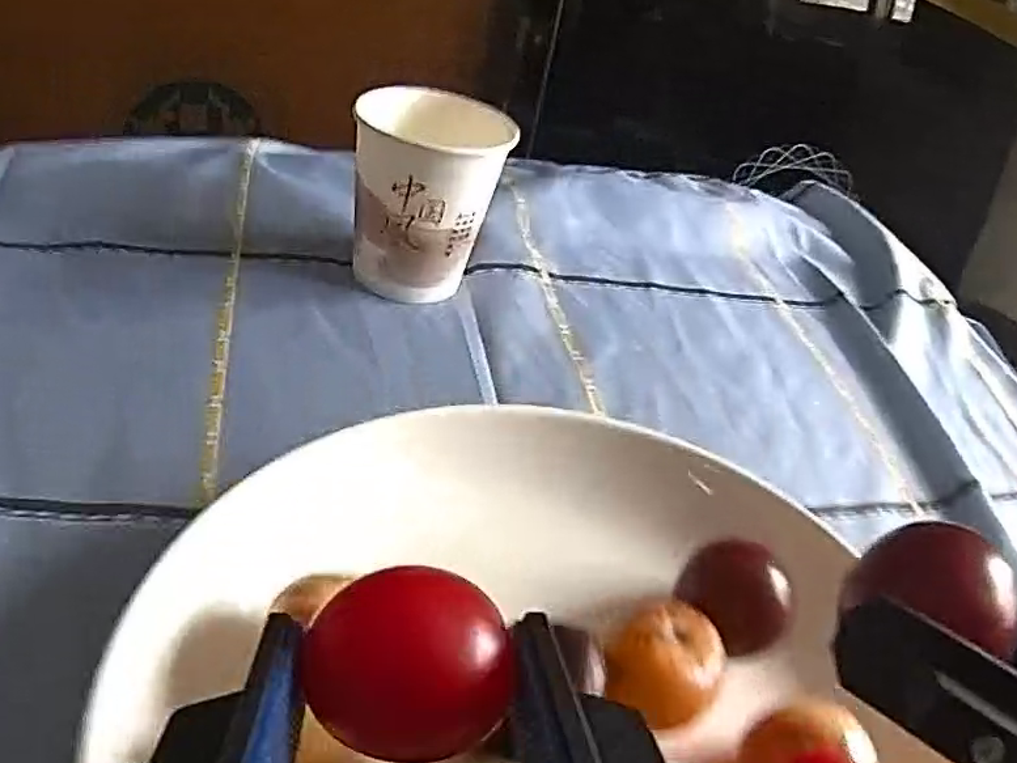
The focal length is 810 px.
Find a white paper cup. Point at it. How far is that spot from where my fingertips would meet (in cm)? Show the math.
Where the fingertips would meet: at (403, 651), depth ≈ 13.1 cm
White paper cup: at (433, 148), depth ≈ 31.3 cm
Forward = object depth - fingertip depth = 31.3 - 13.1 = 18.2 cm
Right of the fingertips ≈ 1.2 cm
Down from the fingertips ≈ -15.4 cm
Straight-line distance = √(forward² + right² + down²) = √(18.2² + 1.2² + (-15.4)²) = 23.9 cm
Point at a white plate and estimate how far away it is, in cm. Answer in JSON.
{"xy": [572, 514], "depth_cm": 27.0}
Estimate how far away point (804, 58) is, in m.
1.040
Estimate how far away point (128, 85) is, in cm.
102.6
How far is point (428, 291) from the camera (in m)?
0.370
